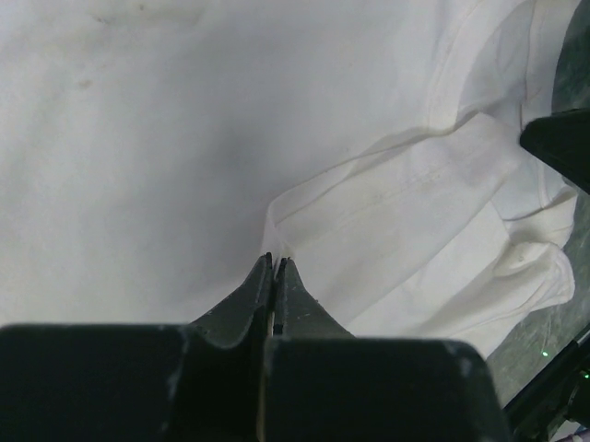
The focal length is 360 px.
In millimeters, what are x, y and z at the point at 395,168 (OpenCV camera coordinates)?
(54, -29, 191)

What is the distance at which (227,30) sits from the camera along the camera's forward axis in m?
0.14

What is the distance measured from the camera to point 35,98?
0.12 meters

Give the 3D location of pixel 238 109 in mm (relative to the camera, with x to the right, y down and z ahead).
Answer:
(-24, -49, 154)

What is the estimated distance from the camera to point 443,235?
0.21 metres

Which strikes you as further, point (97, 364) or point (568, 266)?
point (568, 266)

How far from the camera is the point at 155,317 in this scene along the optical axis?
161 millimetres

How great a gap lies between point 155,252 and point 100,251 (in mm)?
21

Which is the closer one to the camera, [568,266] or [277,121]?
[277,121]

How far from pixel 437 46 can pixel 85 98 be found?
172 millimetres

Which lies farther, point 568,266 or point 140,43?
point 568,266

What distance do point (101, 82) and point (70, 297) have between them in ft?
0.28

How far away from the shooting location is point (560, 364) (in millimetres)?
362

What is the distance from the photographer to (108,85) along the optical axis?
130mm

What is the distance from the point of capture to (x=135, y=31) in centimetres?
13.0

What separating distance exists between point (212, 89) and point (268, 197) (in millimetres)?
53

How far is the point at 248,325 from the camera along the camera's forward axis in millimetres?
80
